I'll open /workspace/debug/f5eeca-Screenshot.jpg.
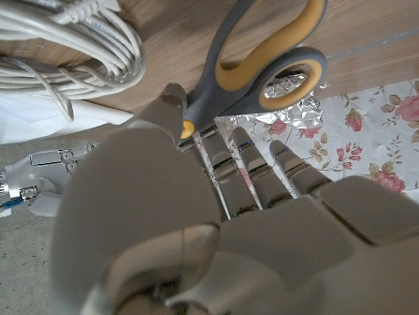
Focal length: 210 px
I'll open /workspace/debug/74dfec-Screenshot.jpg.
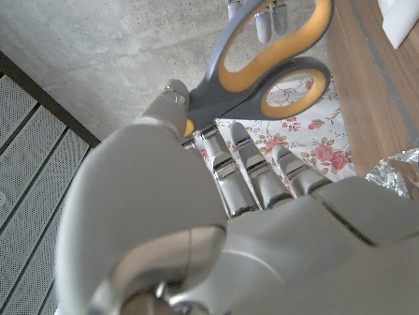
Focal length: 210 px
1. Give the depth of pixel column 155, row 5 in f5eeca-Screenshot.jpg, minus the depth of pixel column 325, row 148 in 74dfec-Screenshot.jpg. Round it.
-48 cm
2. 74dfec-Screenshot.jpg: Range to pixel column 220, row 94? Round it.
13 cm
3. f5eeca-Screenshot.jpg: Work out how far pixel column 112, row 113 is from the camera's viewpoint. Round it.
43 cm
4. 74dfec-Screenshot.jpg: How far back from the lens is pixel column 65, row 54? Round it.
107 cm
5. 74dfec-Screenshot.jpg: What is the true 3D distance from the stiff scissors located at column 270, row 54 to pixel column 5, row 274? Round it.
153 cm
